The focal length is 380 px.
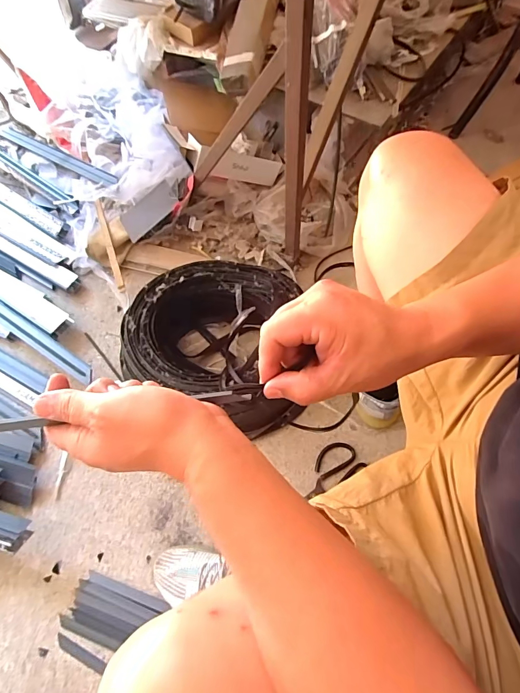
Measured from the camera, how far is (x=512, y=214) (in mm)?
440

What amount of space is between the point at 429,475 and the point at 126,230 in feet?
3.109

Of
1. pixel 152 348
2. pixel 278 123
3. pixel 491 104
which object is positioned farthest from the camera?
pixel 491 104

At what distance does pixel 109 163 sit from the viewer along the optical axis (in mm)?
1100

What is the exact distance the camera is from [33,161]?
1.228m

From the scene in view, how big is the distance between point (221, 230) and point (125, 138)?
0.424 metres

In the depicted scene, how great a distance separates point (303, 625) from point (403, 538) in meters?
0.160

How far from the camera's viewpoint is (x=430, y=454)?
441mm

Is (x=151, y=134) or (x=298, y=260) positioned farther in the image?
(x=151, y=134)

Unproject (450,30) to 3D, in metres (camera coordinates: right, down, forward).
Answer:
(0.533, -0.886, 1.063)

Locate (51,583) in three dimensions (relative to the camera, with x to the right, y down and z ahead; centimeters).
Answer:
(-40.1, 45.5, 72.8)

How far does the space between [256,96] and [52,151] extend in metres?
0.854

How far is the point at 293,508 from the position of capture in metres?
0.265

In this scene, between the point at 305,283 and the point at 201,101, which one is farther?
the point at 201,101

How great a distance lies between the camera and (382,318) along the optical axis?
295mm

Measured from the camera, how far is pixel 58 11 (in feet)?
5.186

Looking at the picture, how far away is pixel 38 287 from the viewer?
101.7 cm

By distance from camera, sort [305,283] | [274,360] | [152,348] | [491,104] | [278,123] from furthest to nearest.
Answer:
[491,104]
[278,123]
[305,283]
[152,348]
[274,360]

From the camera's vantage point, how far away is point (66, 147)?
117.6 centimetres

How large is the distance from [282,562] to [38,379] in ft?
2.856

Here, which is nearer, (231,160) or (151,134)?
(231,160)

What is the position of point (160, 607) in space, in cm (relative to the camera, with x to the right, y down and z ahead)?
(-18.3, 48.0, 69.9)

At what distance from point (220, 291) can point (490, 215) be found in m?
0.580
